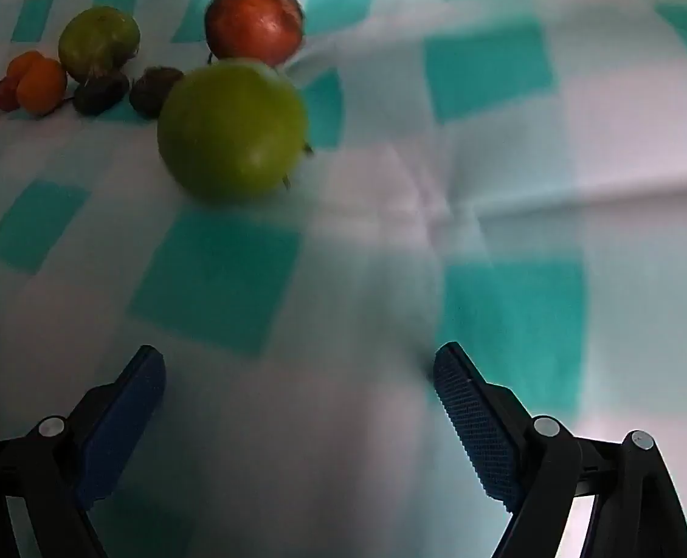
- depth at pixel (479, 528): 93 mm
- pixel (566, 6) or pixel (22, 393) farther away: pixel (566, 6)
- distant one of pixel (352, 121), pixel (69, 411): pixel (352, 121)
